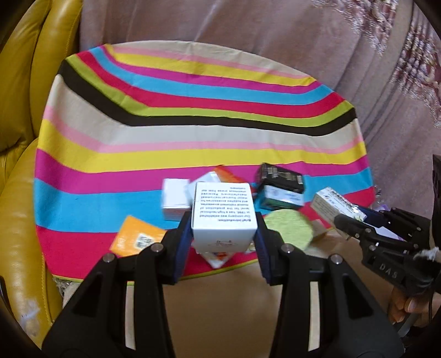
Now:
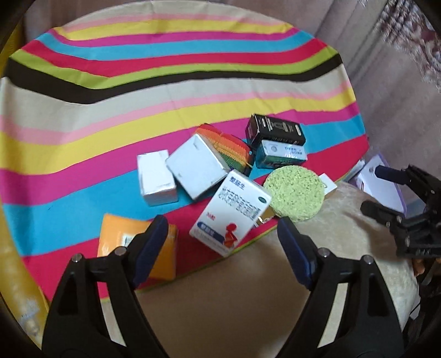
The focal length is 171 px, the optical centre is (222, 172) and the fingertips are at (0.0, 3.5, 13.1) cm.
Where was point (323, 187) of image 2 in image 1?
[313, 230]
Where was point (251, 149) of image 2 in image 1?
[256, 191]
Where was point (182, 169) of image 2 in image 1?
[197, 195]
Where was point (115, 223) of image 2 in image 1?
[135, 224]
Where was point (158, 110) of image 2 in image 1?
[185, 146]
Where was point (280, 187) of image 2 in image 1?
[274, 225]
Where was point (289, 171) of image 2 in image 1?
[285, 213]
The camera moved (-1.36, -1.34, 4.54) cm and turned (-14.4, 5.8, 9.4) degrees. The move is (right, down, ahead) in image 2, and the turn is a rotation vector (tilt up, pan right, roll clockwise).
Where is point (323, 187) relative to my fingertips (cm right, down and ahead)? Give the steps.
Same point in image 1: (313, 230)
Lens distortion: large, but it has little effect on this depth
Corrected for the turn = (313, 230) rotated by (14.4, -5.8, -9.4) degrees = (293, 171)
Disparity in x = 293 - 323 = -30 px
Pixels from centre = 293 - 222 = 71 px
Depth = (focal length * move right - pixels from centre * move ahead) / disparity = (171 * (-1.36) - 71 * 4.54) / (-30) = (-232.56 - 322.34) / (-30) = -554.9 / (-30) = 18.5 cm
Right of the camera: about 12.5 cm
Down from the camera: about 1.9 cm
From the fingertips = (right, down, depth) - fingertips = (12.5, 1.9, 18.5) - (0.0, 3.5, 13.1) = (12.5, -1.6, 5.4) cm
Is that point where the fingertips would close? no
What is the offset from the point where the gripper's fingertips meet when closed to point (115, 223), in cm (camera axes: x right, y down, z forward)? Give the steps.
Same point in image 1: (135, 224)
Lens distortion: large, but it has little effect on this depth
Corrected for the turn = (135, 224) rotated by (14.4, -5.8, -9.4) degrees = (124, 196)
Disparity in y = 196 - 223 = -27 px
Pixels from centre = 196 - 172 = 24 px
Depth = (focal length * move down - pixels from centre * move ahead) / disparity = (171 * (-1.34) - 24 * 4.54) / (-27) = (-229.14 - 108.96) / (-27) = -338.1 / (-27) = 12.5 cm
Right of the camera: about -9.6 cm
Down from the camera: about 4.6 cm
From the fingertips = (right, down, depth) - fingertips = (-9.6, 4.6, 12.5) - (0.0, 3.5, 13.1) = (-9.6, 1.1, -0.6) cm
Is that point where the fingertips would close? no
